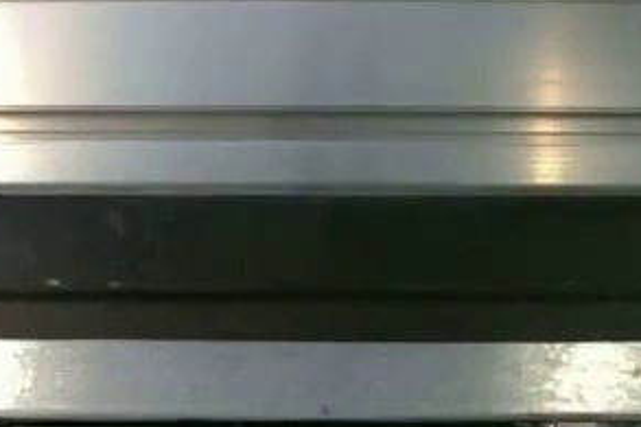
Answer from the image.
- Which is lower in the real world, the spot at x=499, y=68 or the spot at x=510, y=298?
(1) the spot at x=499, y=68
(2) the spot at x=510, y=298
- (1)
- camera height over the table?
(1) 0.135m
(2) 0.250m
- (2)
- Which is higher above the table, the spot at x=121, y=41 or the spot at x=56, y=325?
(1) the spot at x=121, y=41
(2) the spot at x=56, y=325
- (2)
